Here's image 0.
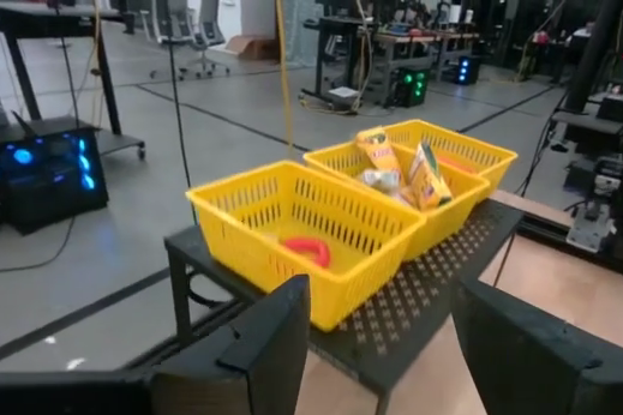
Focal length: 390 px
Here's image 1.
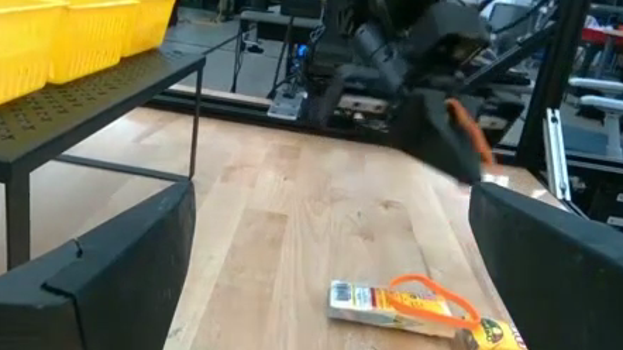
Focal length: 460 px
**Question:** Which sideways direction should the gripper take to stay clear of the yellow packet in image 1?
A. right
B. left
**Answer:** B. left

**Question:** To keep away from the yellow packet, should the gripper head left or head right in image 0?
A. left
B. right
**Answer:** A. left

